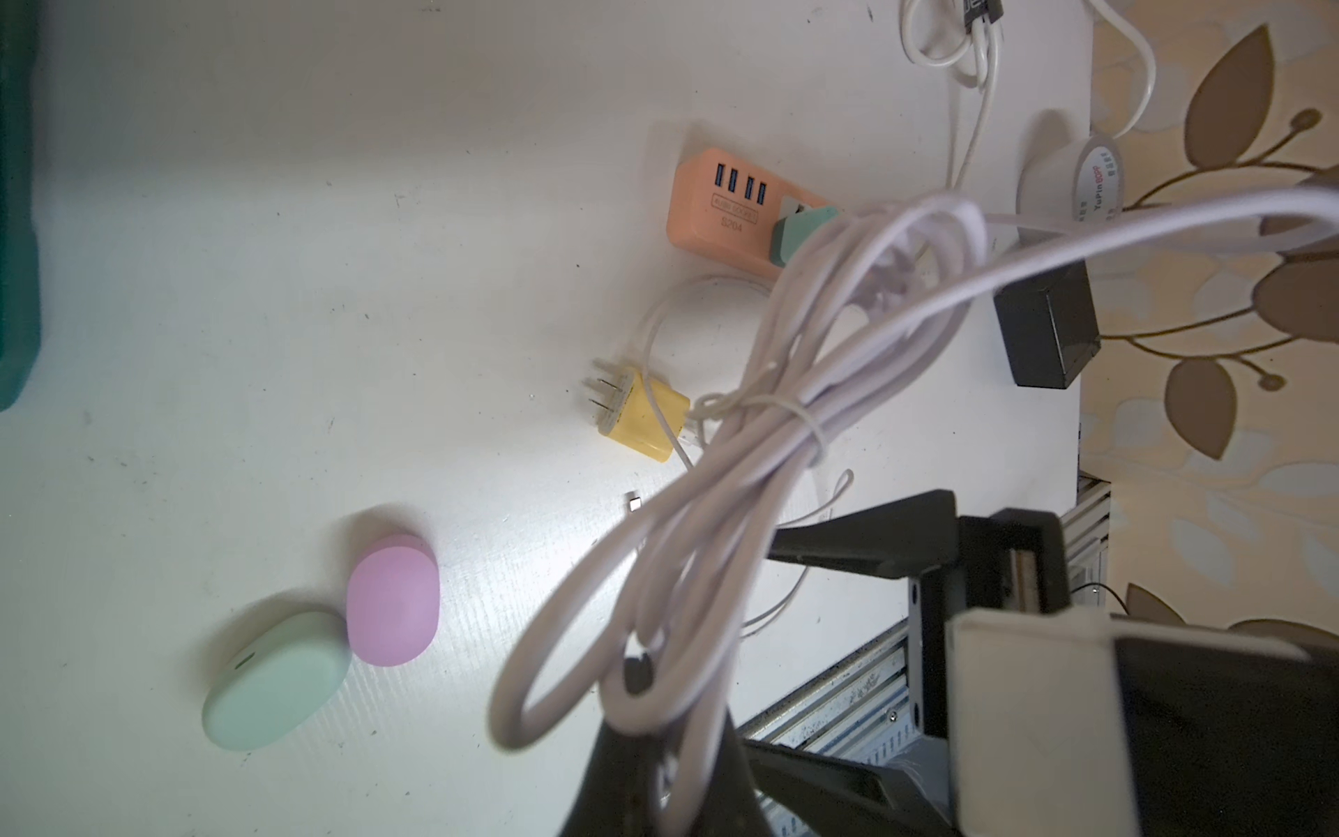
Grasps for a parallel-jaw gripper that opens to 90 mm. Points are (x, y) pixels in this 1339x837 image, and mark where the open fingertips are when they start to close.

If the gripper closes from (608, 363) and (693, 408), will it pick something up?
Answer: Yes

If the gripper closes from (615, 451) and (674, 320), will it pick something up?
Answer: Yes

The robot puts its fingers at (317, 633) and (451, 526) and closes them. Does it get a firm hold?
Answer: No

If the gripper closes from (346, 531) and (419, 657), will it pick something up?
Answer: Yes

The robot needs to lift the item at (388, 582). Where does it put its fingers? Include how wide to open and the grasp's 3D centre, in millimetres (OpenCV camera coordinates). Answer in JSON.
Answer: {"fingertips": [[395, 671], [398, 506]], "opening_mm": 86, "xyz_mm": [-144, 86, 247]}

